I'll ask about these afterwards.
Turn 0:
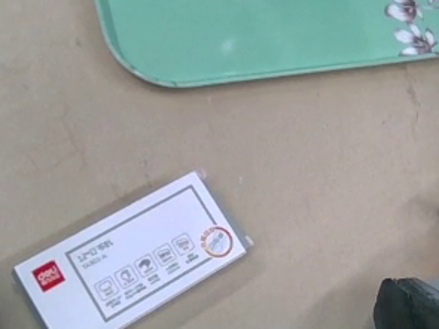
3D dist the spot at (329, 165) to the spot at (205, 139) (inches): 3
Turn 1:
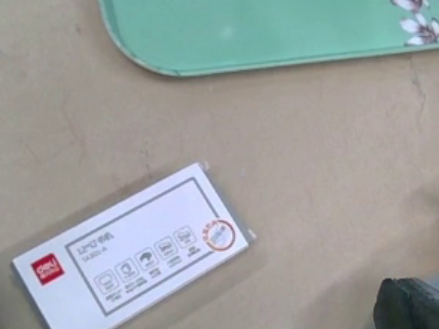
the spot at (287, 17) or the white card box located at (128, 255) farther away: spot at (287, 17)
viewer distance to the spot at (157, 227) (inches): 13
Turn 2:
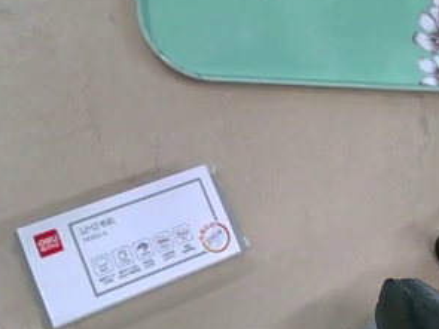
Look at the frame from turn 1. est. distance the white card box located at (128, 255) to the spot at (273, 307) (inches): 4
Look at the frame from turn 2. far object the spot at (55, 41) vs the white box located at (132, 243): spot at (55, 41)
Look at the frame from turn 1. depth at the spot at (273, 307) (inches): 15
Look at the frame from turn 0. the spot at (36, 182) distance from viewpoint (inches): 15
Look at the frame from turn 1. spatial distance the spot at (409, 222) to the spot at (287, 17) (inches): 6
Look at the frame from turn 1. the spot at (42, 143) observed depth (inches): 15
